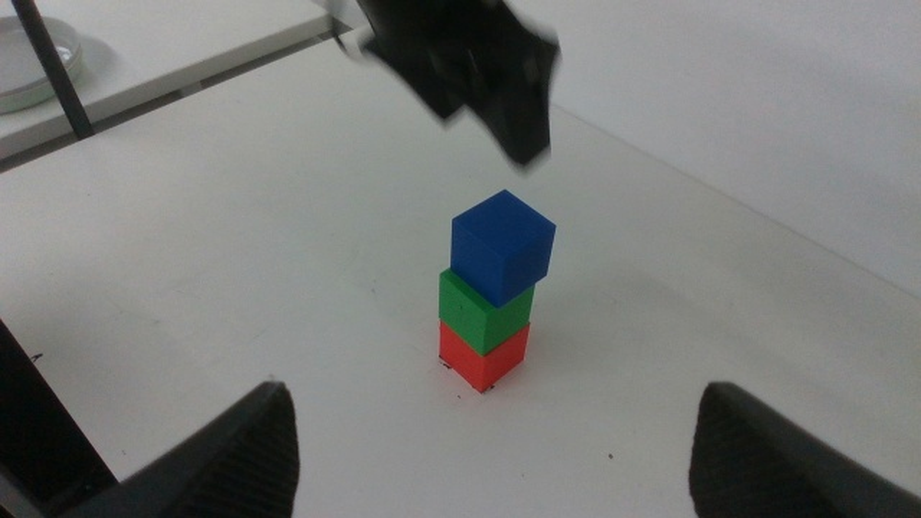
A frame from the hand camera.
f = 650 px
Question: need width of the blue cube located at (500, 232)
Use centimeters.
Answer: 6.9

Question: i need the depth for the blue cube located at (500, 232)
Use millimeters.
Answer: 419

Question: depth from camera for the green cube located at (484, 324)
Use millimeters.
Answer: 450

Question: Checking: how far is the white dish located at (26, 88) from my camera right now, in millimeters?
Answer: 720

